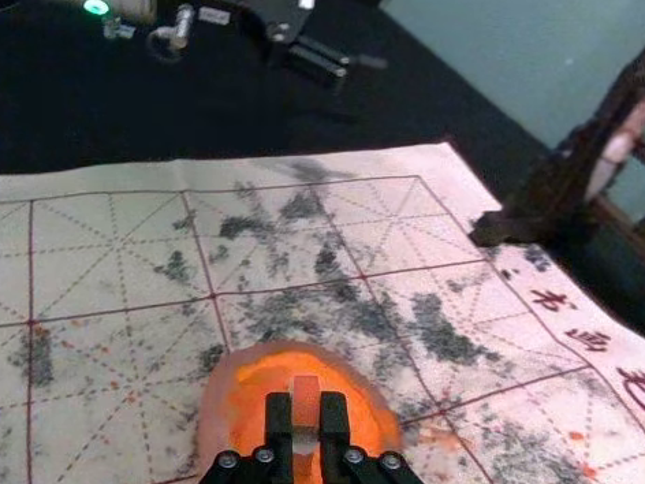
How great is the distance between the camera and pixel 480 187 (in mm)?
454

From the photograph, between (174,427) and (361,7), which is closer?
(174,427)

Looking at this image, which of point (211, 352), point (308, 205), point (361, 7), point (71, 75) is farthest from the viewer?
point (361, 7)

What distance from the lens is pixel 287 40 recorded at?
31.5 cm

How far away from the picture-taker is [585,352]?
32.8 cm

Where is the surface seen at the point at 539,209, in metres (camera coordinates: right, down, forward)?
(0.151, -0.023, 0.388)

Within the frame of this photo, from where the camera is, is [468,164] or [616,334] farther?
[468,164]

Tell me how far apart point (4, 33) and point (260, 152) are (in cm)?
29.9

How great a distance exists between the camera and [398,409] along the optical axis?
281 mm

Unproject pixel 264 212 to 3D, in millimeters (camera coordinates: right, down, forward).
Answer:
(-41, -21, 378)

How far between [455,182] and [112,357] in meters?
0.30

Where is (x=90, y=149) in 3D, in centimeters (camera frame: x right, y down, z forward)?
(-17.4, -6.9, 39.0)

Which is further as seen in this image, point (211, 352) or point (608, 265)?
point (608, 265)

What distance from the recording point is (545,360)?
1.050 ft

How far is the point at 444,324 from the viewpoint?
332mm

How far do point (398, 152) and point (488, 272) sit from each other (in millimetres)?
145

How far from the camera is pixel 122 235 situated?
1.083 feet

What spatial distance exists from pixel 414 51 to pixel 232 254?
43.3 cm

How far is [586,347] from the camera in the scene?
0.33 meters

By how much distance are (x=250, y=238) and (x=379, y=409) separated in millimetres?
147

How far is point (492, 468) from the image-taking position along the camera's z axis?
0.26 meters

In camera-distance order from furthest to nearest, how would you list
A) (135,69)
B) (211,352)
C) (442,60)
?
(442,60) > (135,69) > (211,352)

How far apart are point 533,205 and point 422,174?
0.322 feet
